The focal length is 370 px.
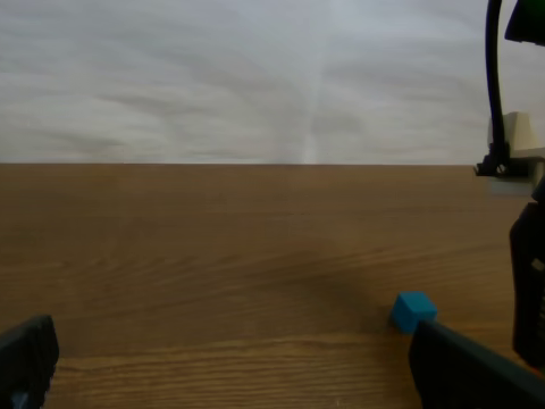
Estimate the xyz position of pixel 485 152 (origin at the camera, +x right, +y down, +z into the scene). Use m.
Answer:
(0.428, -0.105, 0.798)

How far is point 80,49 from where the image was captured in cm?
50.9

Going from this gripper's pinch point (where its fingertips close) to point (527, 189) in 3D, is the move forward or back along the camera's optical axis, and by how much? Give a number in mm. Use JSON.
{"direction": "forward", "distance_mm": 156}

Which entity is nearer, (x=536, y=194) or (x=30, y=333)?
(x=30, y=333)

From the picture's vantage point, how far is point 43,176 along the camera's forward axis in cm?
53.0

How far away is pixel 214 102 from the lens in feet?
1.97

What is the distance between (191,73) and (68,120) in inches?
8.28

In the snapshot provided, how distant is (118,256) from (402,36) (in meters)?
0.56

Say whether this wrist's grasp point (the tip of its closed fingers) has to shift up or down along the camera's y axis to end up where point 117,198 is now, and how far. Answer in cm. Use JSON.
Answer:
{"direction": "up", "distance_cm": 4.5}

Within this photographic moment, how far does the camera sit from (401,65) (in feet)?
2.14

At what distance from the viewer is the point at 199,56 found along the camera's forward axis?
559mm

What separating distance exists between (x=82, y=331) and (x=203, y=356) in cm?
10.8

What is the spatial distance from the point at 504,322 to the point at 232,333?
272 mm

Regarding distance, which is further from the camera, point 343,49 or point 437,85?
point 437,85

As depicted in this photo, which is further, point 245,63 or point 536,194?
point 245,63

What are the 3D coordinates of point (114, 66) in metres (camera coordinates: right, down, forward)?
(-0.240, -0.210, 0.533)

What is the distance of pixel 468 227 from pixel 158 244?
0.43m

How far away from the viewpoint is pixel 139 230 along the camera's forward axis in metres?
0.44

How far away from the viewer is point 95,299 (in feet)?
1.09

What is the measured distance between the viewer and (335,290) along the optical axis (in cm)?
39.6

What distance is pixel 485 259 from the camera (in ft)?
1.61

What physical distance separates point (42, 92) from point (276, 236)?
16.39 inches

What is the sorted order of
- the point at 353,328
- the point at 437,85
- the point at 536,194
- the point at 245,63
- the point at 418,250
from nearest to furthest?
the point at 536,194
the point at 353,328
the point at 418,250
the point at 245,63
the point at 437,85

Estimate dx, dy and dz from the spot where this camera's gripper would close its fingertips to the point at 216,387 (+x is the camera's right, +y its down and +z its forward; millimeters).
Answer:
(-32, 104, 180)

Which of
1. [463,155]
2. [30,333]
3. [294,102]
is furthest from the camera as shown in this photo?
[463,155]

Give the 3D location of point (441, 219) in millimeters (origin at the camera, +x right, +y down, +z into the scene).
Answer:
(245, 23, 571)

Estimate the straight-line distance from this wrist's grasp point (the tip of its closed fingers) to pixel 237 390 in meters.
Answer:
0.21
